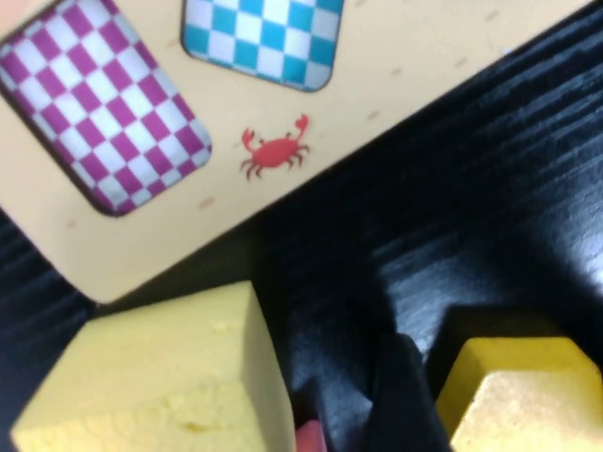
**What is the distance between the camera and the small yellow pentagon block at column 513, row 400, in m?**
0.115

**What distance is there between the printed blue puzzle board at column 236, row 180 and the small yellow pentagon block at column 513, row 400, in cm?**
7.0

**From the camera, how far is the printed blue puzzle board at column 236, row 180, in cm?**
10.3

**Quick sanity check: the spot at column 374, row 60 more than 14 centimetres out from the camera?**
no

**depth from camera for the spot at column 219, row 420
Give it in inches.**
3.3

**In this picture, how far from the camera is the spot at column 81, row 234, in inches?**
4.1

